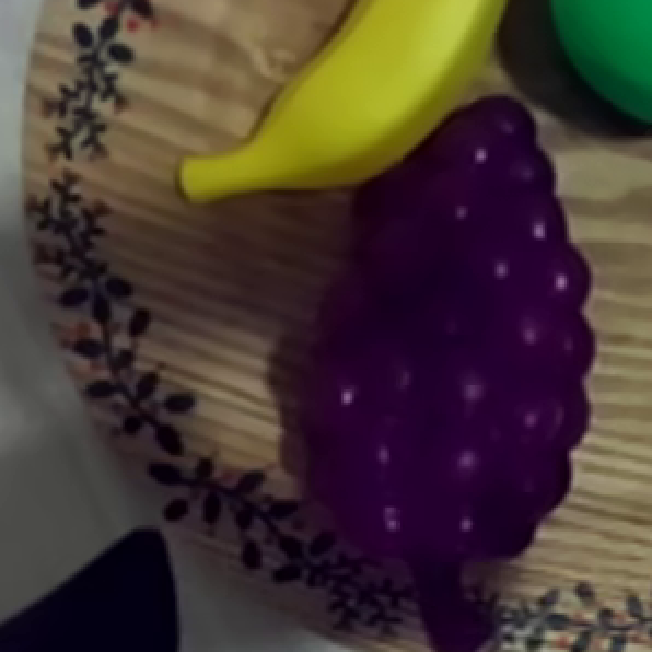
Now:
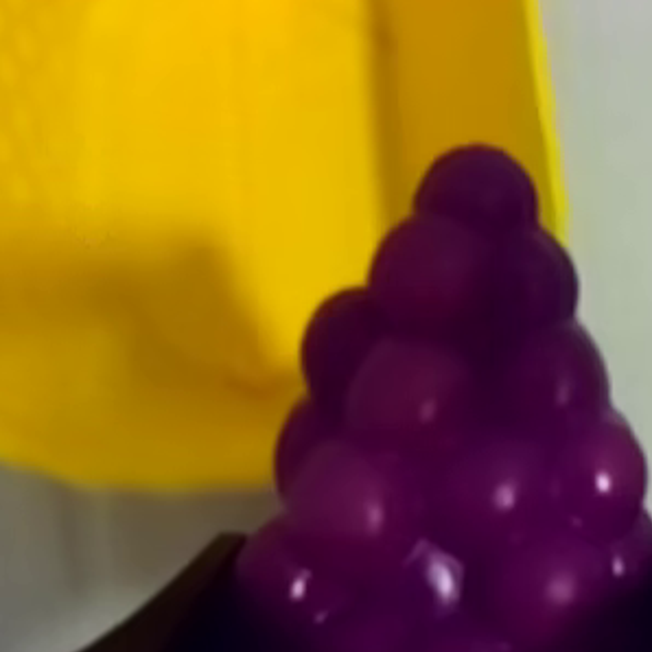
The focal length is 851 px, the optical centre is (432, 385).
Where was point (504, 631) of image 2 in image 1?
moved
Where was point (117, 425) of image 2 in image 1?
out of view
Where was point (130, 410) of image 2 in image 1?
out of view
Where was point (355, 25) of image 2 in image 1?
out of view
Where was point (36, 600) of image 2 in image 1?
out of view
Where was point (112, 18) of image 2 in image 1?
out of view
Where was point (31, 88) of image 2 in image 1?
out of view
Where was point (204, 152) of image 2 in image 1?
out of view
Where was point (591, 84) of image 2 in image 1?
out of view
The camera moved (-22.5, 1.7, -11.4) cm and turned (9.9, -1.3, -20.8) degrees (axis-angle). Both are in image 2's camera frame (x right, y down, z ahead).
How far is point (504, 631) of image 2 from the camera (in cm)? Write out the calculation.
Same point in image 1: it moved, so can't triangulate
Depth by eye ~ 10.6 cm
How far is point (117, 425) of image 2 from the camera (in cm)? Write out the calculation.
Same point in image 1: out of view, so can't triangulate
Depth by eye ~ 27.8 cm
